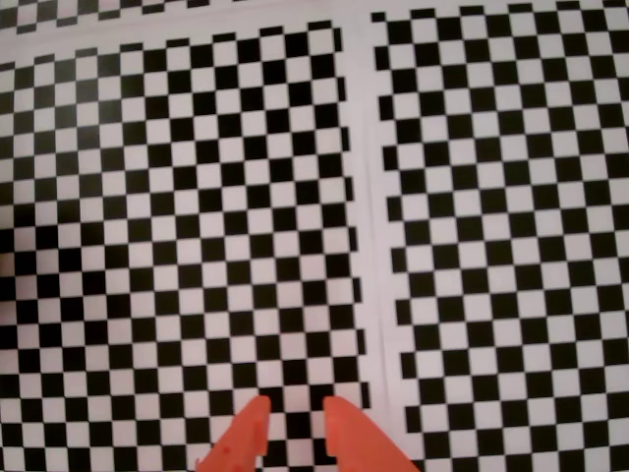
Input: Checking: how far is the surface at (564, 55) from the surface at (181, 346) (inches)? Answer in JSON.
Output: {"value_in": 5.4}
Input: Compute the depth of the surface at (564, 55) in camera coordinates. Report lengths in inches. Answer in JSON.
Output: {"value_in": 3.8}
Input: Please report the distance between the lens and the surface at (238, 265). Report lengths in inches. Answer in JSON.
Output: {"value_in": 3.9}
